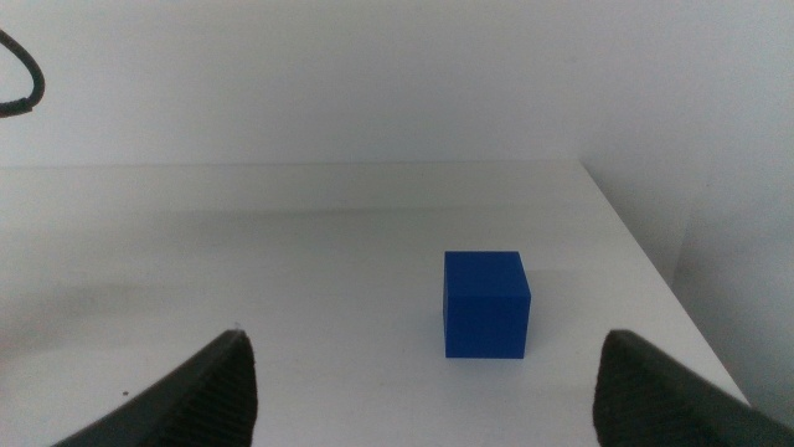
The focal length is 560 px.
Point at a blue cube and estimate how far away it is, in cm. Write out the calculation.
Pixel: (485, 304)
Opposite edges: (486, 251), (486, 358)
Size in the image = 358 - 251 = 107 px
Real size ≈ 6.8 cm
Distance = focal length × real size / size in the image = 560 × 6.8 / 107 = 35.6 cm
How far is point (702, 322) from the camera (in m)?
0.65
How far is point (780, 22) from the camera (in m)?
0.52
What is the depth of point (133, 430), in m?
0.08
